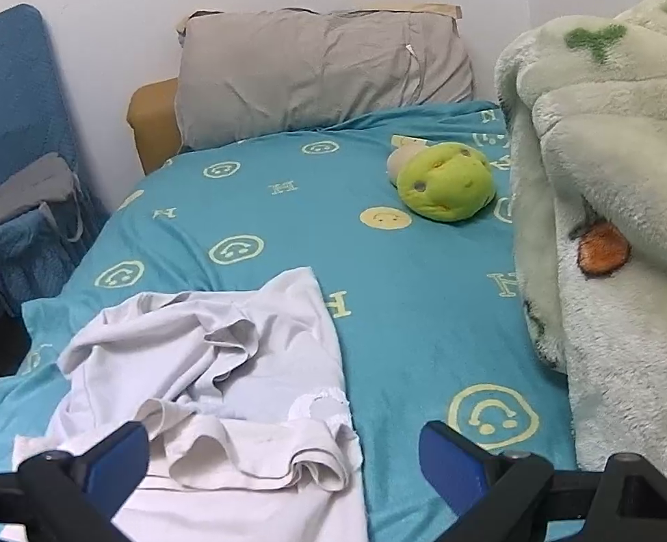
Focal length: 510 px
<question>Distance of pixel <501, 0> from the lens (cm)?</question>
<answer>Measured from the camera, pixel <501, 0> is 119.9 cm away.</answer>
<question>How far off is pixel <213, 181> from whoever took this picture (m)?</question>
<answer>The estimated depth of pixel <213, 181> from the camera is 0.922 m.</answer>
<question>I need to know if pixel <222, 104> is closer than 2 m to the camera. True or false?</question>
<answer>True.</answer>
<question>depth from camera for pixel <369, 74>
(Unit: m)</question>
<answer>Relative to the camera, pixel <369, 74> sits at a depth of 1.046 m.</answer>
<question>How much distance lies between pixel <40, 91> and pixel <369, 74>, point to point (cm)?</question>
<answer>Measured point to point, pixel <40, 91> and pixel <369, 74> are 86.5 cm apart.</answer>
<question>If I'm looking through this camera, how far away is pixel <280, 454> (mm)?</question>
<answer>Pixel <280, 454> appears at a camera distance of 311 mm.</answer>
